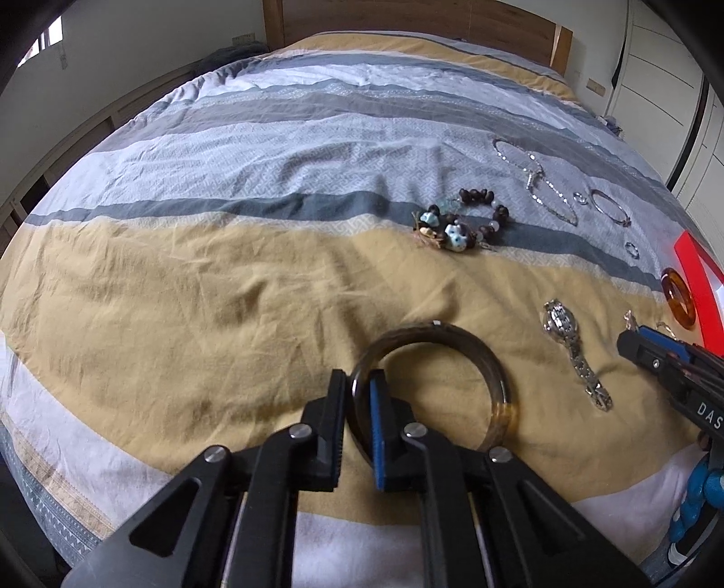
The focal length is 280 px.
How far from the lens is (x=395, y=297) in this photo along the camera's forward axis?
0.143m

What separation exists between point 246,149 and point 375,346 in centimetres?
25.0

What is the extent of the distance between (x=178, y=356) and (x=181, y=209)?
0.134 meters

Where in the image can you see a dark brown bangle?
(475,353)

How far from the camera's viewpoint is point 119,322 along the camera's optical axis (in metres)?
0.133

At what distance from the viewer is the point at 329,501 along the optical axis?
0.093 m

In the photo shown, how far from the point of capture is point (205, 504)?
45 millimetres

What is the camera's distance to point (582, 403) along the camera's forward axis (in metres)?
0.106

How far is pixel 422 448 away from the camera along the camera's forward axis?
7.1 centimetres

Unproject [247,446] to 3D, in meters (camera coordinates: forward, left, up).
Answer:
(0.105, 0.049, -0.063)

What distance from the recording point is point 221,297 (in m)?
0.143

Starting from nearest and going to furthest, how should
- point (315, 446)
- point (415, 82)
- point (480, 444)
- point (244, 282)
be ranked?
point (315, 446)
point (480, 444)
point (244, 282)
point (415, 82)

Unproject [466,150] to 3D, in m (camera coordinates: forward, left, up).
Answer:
(0.243, -0.113, 0.161)

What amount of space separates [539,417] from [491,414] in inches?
1.08

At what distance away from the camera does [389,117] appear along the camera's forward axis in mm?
288

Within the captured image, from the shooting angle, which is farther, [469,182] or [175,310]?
[469,182]

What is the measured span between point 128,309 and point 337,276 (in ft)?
0.468

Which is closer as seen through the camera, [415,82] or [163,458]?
[163,458]
